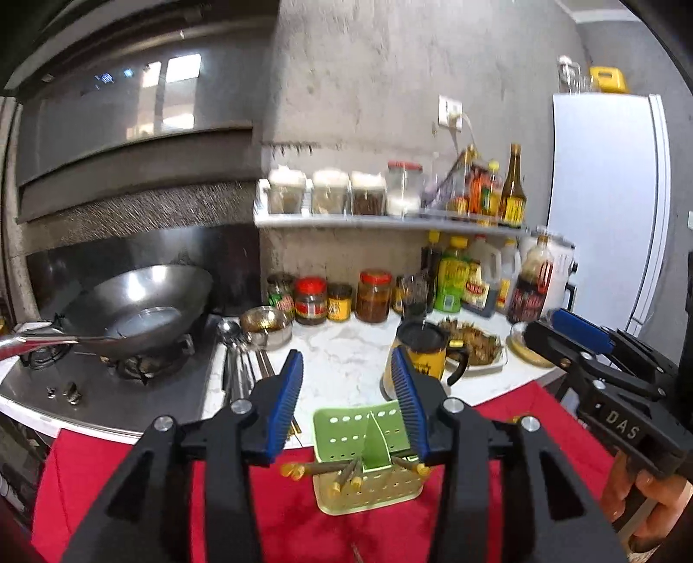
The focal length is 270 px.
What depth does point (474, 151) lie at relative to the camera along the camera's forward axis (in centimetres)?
59.1

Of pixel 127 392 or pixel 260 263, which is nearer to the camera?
pixel 127 392

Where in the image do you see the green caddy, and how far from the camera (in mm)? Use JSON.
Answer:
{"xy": [368, 490], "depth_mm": 228}

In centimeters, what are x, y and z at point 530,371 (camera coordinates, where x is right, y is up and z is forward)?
(44.8, -19.4, 51.5)

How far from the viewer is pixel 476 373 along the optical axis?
0.522 m

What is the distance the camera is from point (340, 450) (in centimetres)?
27.9

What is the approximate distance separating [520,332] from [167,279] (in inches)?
36.26

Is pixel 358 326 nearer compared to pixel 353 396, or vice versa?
pixel 353 396

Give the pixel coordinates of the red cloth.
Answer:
(104, 474)

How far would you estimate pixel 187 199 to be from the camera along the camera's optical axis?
21.45 inches

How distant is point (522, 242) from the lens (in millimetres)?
740

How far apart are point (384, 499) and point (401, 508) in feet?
0.108

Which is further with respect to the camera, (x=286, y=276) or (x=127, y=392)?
(x=286, y=276)

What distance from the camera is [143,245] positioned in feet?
1.791

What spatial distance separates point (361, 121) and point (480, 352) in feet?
2.077

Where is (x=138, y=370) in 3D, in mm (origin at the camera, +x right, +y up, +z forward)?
(-398, -150, 381)

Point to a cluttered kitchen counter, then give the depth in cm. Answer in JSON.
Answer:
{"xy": [346, 360], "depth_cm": 56.5}

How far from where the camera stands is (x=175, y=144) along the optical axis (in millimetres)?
458

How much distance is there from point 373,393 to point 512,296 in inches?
23.15

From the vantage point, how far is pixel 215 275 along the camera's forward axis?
2.084 feet
